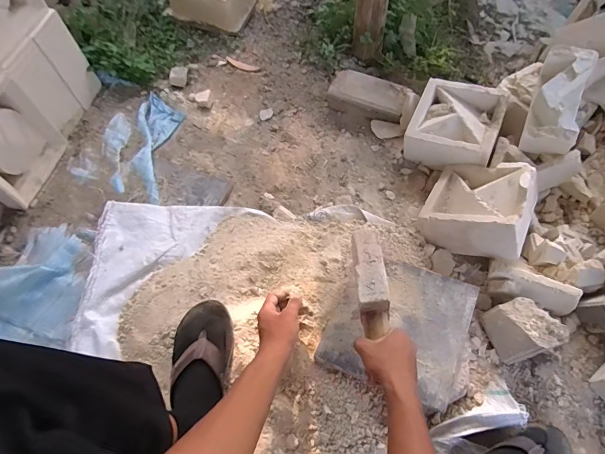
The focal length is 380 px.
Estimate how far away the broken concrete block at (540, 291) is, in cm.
76.2
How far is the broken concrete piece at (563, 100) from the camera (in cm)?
84.3
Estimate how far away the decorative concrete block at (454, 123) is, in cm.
93.0
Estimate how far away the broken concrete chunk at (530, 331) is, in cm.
72.3
